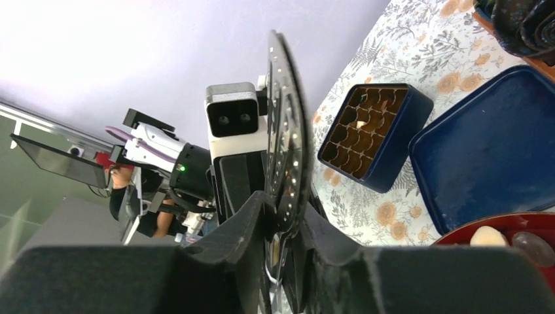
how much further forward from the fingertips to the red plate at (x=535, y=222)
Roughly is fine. 5 cm.
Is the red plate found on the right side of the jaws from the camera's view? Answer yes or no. Yes.
